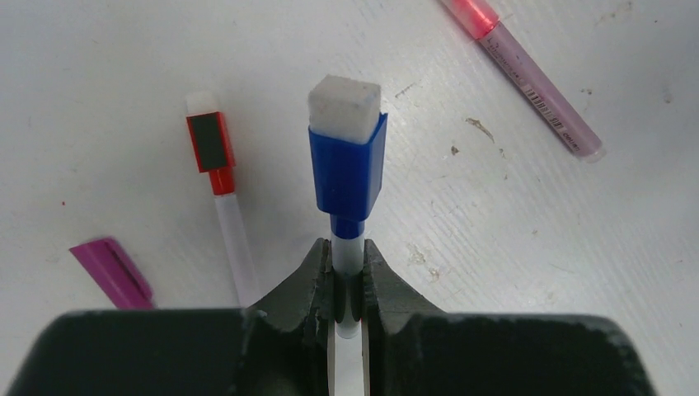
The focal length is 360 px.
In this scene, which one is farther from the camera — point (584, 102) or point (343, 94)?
point (584, 102)

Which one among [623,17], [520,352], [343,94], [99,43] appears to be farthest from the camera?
[623,17]

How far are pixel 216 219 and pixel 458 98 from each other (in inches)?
4.85

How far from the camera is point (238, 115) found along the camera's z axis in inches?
6.07

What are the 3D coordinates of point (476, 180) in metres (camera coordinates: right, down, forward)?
(0.059, -0.010, 0.172)

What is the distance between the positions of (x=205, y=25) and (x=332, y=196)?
116 millimetres

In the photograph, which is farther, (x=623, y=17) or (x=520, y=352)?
(x=623, y=17)

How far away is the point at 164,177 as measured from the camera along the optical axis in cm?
15.5

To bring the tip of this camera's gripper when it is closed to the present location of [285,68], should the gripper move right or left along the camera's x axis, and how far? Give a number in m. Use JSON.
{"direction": "left", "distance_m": 0.028}

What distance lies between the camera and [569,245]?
183 mm

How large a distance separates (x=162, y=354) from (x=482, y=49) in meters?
0.171

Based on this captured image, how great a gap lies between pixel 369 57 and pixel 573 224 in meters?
0.132

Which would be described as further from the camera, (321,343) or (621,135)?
(621,135)

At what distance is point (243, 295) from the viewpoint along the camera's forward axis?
16.5cm

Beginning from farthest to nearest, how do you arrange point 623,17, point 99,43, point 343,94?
point 623,17 → point 99,43 → point 343,94

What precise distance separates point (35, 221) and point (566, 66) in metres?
0.249

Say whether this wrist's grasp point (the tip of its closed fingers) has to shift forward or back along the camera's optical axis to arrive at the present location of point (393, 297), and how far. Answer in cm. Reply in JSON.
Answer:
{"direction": "back", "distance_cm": 6.3}

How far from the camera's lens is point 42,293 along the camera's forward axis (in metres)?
0.157

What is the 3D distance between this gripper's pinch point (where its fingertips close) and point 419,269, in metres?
0.045

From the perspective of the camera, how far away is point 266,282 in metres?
0.167

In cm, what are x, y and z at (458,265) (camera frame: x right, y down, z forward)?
(5.2, 3.2, 17.8)

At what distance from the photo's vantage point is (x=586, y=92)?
0.561ft

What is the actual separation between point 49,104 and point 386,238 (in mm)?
154

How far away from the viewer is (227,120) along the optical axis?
0.505 ft

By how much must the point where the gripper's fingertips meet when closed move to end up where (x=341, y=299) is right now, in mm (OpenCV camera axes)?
(-2, 12, -39)

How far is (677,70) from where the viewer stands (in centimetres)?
17.5

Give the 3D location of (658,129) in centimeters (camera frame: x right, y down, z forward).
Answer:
(15.4, -3.6, 17.9)
